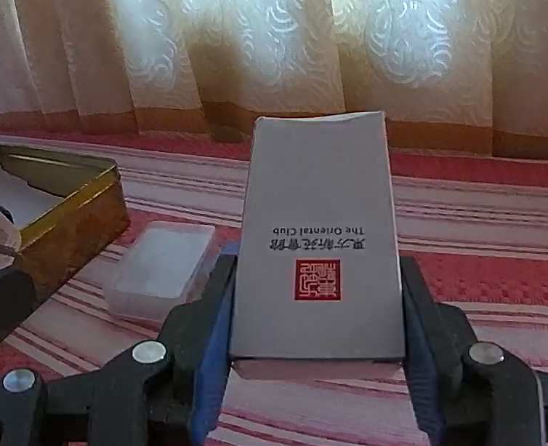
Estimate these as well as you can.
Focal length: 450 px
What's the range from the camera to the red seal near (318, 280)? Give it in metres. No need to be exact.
0.11 m or so.
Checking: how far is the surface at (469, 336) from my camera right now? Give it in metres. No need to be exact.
Somewhere near 0.08 m.
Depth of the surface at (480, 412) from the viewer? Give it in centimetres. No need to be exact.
Roughly 7 cm from the viewpoint.
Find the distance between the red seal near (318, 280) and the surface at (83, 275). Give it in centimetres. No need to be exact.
Somewhere around 24 cm.
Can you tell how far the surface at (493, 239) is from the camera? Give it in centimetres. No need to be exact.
Depth: 30 cm.
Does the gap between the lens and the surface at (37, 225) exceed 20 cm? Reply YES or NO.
YES
